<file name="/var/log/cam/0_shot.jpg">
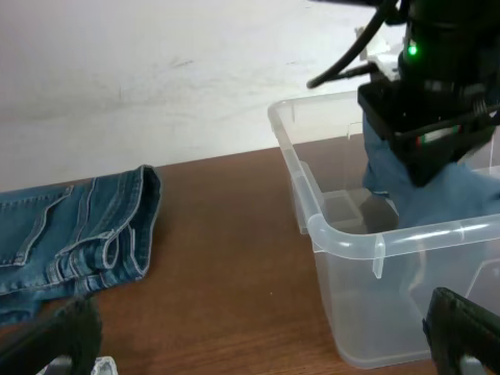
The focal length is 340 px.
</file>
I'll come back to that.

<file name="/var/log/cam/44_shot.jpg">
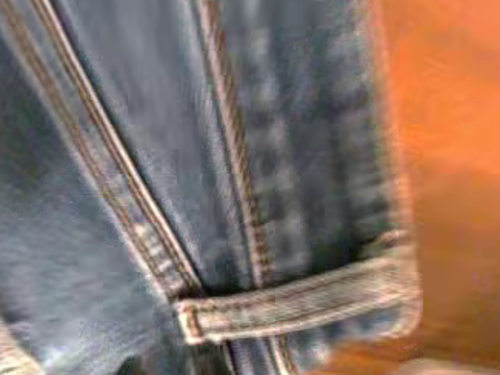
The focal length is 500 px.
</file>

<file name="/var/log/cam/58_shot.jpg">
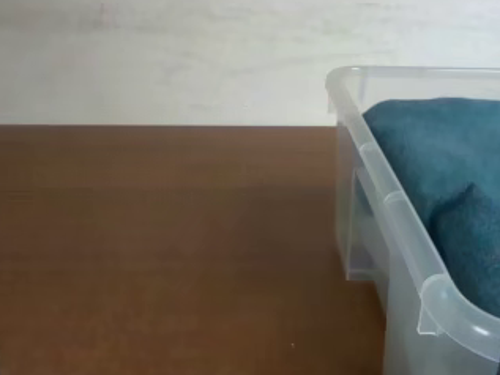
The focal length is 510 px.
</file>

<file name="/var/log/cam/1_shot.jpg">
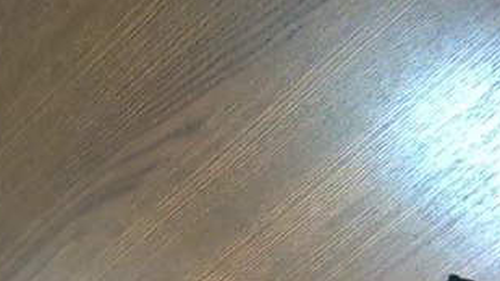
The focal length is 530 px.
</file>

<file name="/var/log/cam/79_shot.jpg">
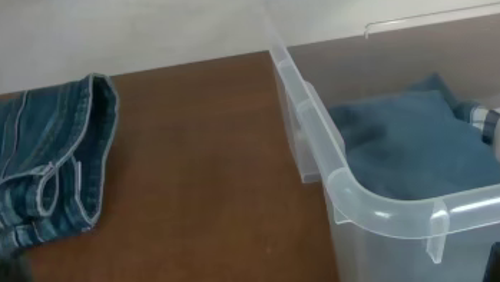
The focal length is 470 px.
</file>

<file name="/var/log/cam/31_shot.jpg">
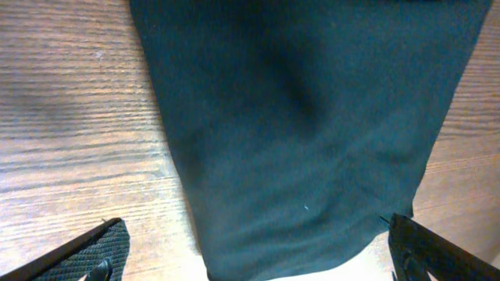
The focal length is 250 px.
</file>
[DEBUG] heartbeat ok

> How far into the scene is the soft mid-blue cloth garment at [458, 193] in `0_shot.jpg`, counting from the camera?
9.4 inches.
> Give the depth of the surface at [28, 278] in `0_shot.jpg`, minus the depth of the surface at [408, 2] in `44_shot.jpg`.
5.7 inches.
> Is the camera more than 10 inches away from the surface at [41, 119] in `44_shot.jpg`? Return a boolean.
False
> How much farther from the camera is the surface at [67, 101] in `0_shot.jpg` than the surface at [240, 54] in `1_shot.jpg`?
11.0 inches.
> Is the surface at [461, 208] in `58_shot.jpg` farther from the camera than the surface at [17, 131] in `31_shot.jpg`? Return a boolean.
True
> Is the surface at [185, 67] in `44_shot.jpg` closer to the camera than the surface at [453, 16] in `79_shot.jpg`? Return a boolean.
True
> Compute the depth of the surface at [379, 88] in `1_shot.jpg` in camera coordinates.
12.2 inches.
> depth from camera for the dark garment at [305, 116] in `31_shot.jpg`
5.7 inches.
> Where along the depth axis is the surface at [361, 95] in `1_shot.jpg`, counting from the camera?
12.2 inches.
